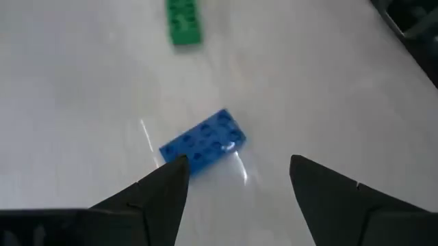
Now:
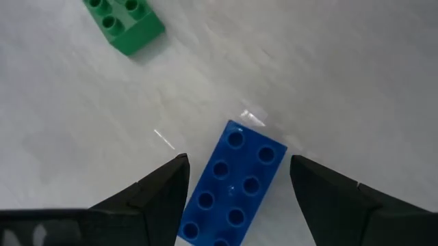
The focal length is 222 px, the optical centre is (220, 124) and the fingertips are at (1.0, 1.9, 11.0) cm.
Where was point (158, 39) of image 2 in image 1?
[195, 44]
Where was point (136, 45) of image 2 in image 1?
[182, 42]
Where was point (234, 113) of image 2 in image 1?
[221, 107]
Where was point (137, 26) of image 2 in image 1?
[186, 32]
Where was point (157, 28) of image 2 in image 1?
[196, 39]
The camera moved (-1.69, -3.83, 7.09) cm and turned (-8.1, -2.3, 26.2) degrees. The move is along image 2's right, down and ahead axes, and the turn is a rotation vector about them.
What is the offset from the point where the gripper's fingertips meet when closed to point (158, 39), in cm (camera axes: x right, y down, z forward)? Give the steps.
In image 1: (195, 44)
Lens distortion: small
Without the rotation = (195, 44) rotated by (8.1, 2.3, -26.2) degrees = (161, 27)
Disparity in y = 27 - 39 = -12 px
Pixels from centre = 27 - 124 = -97 px
Depth = (focal length * move down - pixels from centre * move ahead) / disparity = (222 * (-3.83) - (-97) * 7.09) / (-12) = (-850.26 - (-687.73)) / (-12) = -162.53 / (-12) = 13.5 cm
Right of the camera = (x - centre x) * depth / focal length = (158 - 220) * 13.5 / 222 = -3.8 cm
Down from the camera = (y - centre y) * depth / focal length = (39 - 124) * 13.5 / 222 = -5.2 cm
Offset = (right, down, depth) - fingertips = (-3.8, -5.2, 13.5) - (1.0, 1.9, 11.0) = (-4.8, -7.1, 2.5) cm
Between the fingers? no
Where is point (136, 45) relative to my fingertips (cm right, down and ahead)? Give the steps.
In image 1: (182, 42)
Lens distortion: small
Without the rotation = (182, 42) rotated by (8.1, 2.3, -26.2) degrees = (148, 31)
Disparity in y = 31 - 45 = -14 px
Pixels from centre = 31 - 124 = -93 px
Depth = (focal length * move down - pixels from centre * move ahead) / disparity = (222 * (-3.83) - (-93) * 7.09) / (-14) = (-850.26 - (-659.37)) / (-14) = -190.89 / (-14) = 13.6 cm
Right of the camera = (x - centre x) * depth / focal length = (136 - 220) * 13.6 / 222 = -5.1 cm
Down from the camera = (y - centre y) * depth / focal length = (45 - 124) * 13.6 / 222 = -4.8 cm
Offset = (right, down, depth) - fingertips = (-5.1, -4.8, 13.6) - (1.0, 1.9, 11.0) = (-6.1, -6.7, 2.6) cm
Between the fingers? no
